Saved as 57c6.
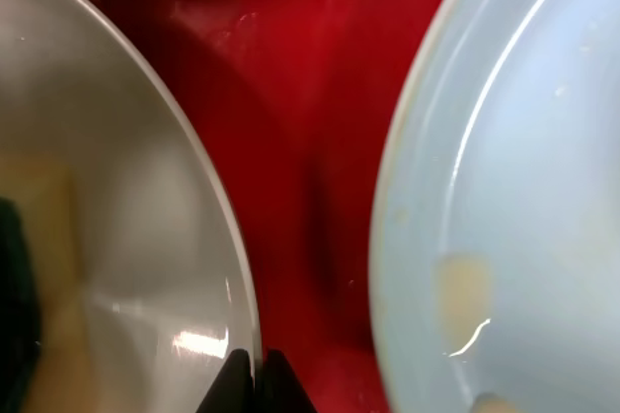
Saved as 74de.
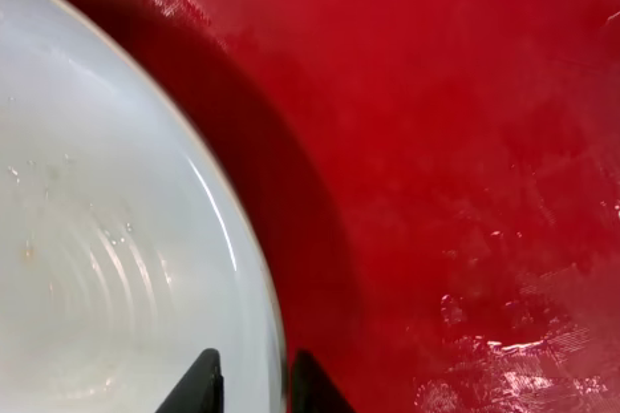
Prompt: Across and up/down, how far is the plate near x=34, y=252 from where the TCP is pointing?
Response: 6.3 centimetres left; 1.0 centimetres up

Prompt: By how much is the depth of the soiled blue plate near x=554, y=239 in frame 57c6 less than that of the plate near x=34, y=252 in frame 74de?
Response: 3.5 centimetres

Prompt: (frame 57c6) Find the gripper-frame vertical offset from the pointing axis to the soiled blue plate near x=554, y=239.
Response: 3.0 centimetres up

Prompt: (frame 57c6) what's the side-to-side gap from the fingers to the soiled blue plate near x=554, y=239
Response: 6.0 centimetres right

